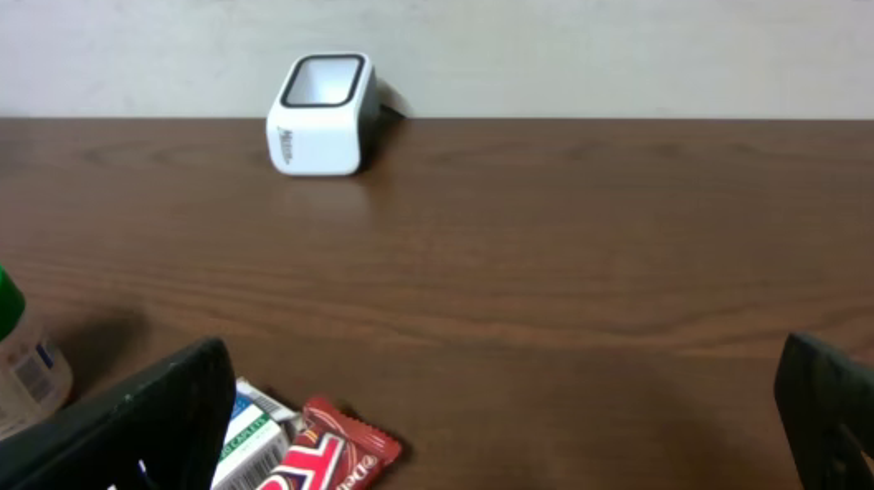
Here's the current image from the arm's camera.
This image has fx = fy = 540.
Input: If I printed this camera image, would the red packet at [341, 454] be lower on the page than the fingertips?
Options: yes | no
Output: yes
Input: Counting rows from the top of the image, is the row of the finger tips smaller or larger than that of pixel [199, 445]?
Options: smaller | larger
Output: smaller
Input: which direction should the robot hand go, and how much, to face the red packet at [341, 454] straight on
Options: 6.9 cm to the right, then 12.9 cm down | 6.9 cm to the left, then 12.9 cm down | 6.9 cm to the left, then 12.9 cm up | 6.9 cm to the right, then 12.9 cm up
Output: 6.9 cm to the left, then 12.9 cm down
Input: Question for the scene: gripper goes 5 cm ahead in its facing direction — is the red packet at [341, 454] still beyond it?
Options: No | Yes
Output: Yes
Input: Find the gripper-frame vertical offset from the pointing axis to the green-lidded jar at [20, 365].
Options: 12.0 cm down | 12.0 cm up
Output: 12.0 cm down
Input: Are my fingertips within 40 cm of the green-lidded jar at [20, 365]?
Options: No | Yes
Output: Yes
